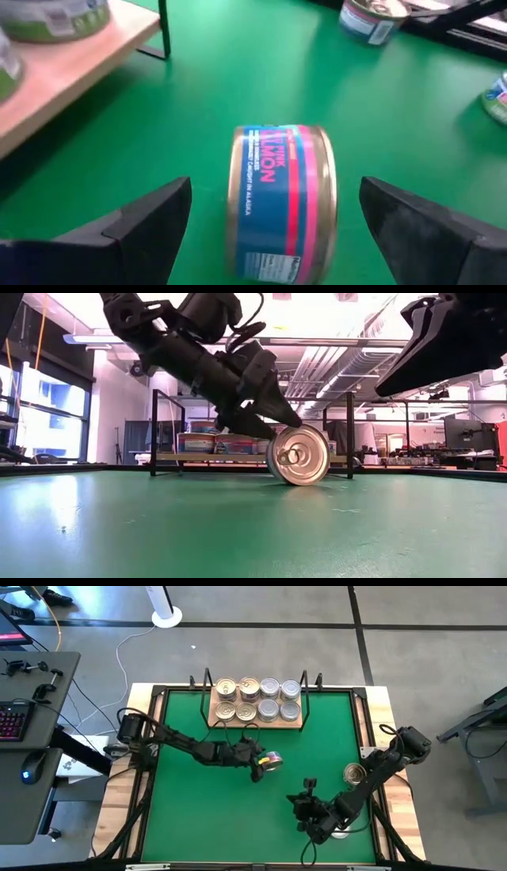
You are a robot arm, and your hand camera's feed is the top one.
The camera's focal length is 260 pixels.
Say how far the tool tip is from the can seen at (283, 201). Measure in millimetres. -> 10
